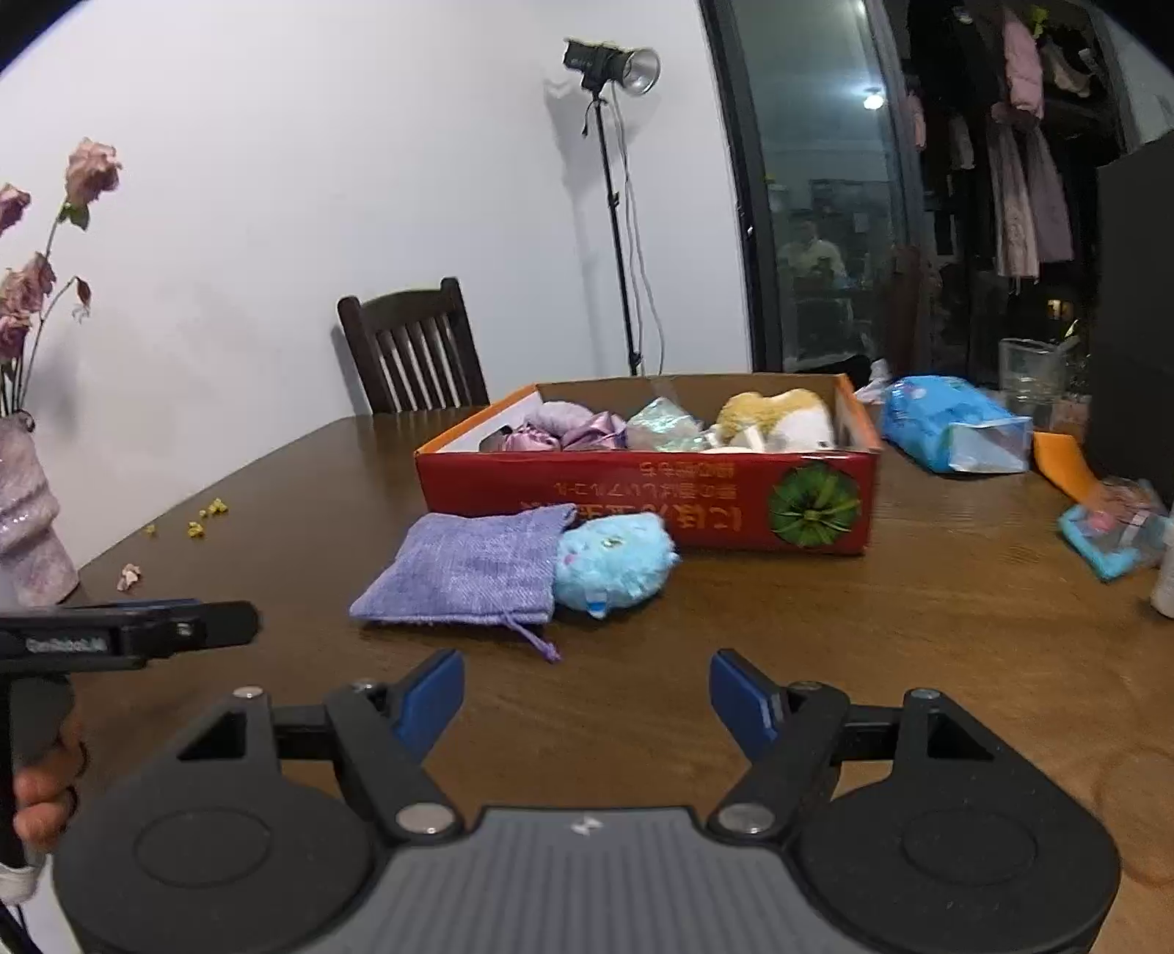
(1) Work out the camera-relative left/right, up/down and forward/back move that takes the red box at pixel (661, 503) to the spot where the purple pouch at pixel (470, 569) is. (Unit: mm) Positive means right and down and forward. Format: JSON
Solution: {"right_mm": -113, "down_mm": 39, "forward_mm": -33}
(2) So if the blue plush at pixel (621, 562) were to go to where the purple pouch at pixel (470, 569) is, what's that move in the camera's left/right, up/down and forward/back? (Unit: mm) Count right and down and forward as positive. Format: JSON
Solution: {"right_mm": -84, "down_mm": 5, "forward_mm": 18}
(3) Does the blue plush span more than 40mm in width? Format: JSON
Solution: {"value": true}
